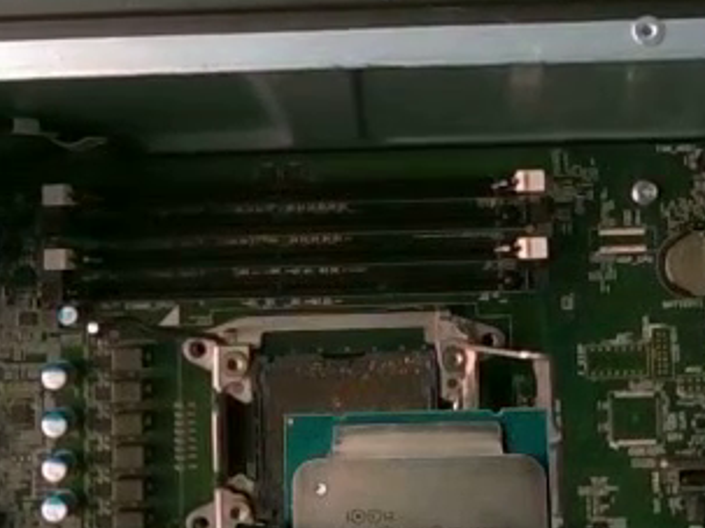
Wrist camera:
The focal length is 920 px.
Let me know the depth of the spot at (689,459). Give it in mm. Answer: approx. 293mm
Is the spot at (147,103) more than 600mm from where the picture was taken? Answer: no
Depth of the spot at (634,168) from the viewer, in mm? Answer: approx. 298mm
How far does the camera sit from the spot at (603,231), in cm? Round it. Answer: approx. 30cm
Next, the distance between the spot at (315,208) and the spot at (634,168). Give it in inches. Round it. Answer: approx. 4in
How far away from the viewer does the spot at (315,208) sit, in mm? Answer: approx. 300mm
